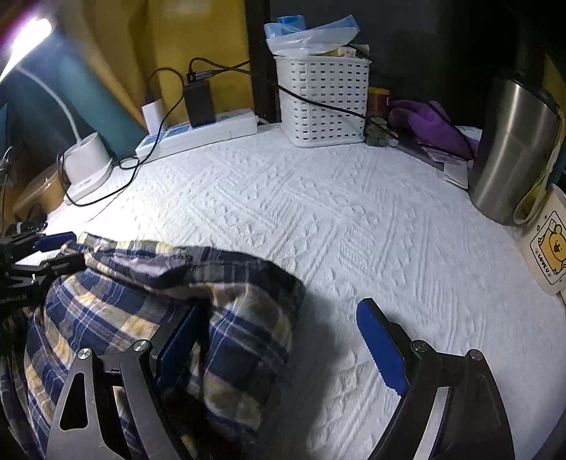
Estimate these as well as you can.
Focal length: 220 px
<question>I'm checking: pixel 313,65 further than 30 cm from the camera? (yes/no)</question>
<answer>No.</answer>
